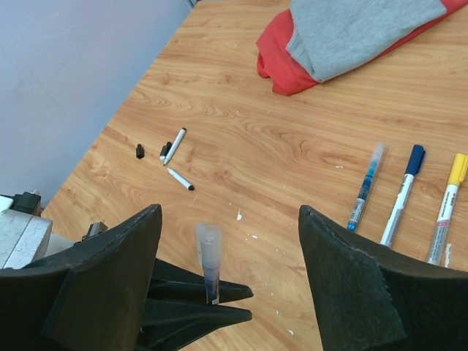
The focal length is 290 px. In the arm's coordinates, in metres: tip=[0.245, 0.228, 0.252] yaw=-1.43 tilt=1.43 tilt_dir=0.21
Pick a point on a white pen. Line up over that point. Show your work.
White pen: pixel (180, 134)
Going straight down, the gripper lands at: (312, 287)
Offset right in the image ≈ -0.212 m
Offset up in the image ≈ 0.298 m
Image right, in the arm's axes = (cos(yaw), sin(yaw)) = (cos(-1.43), sin(-1.43)) = (0.140, -0.990)
Image up, in the arm's axes = (-sin(yaw), cos(yaw)) = (0.990, 0.140)
Move = offset right × image right + offset up × image up = -0.212 × (0.140, -0.990) + 0.298 × (0.990, 0.140) = (0.265, 0.252) m
Target = tip + move = (0.245, 0.228) + (0.265, 0.252) = (0.510, 0.480) m
Distance to move = √(0.265² + 0.252²) = 0.366 m
Lined up already (within 0.02 m)? 0.366 ≥ 0.02, so no
